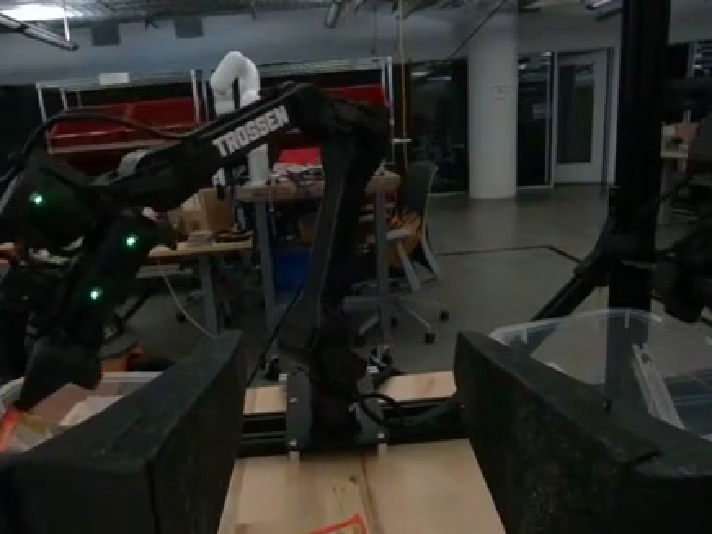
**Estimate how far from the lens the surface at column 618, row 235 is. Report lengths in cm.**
62.4 cm.

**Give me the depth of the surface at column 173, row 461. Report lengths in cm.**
6.2 cm.

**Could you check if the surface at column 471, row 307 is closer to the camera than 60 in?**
No.

